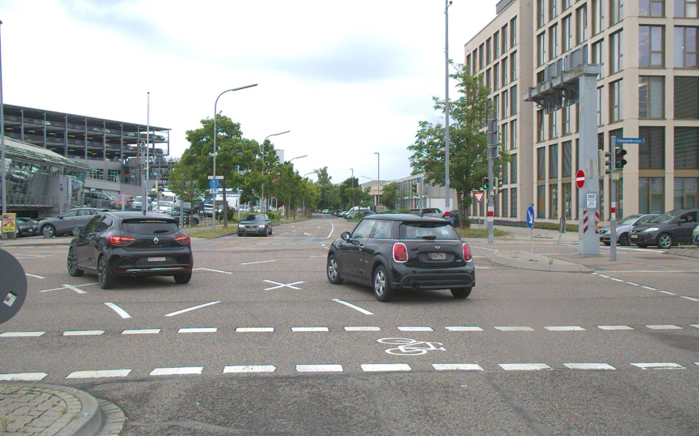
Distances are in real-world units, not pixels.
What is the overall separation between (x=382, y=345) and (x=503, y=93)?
6750 centimetres

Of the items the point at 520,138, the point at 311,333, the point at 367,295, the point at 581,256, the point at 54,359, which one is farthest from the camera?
the point at 520,138

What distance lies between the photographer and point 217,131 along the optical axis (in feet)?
141

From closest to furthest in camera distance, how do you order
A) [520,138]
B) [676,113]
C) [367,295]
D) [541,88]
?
[367,295] → [541,88] → [676,113] → [520,138]

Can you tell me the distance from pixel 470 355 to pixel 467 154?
3816cm

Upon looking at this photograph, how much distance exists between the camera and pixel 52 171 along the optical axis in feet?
227

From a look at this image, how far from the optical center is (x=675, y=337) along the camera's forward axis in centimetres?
789

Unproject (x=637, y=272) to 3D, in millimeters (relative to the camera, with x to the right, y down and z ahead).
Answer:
(6990, 1270, 15012)

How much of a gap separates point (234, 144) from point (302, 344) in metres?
36.6

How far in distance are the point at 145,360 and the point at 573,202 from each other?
51.3 meters

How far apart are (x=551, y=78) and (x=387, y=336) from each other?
56.5ft

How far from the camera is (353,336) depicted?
7564mm

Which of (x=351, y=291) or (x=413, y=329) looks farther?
(x=351, y=291)

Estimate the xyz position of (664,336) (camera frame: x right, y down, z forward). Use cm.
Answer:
(404, 145, 793)

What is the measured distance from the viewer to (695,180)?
4570cm

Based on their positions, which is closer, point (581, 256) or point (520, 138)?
point (581, 256)

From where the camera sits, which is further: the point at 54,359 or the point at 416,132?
the point at 416,132

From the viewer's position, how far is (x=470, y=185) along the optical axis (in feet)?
147

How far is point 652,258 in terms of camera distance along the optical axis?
18363 millimetres

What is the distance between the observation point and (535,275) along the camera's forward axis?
563 inches

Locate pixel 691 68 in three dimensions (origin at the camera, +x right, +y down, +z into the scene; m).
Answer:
(25.04, -10.44, 45.24)

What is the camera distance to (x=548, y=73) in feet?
79.8

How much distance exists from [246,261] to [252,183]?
38398 mm
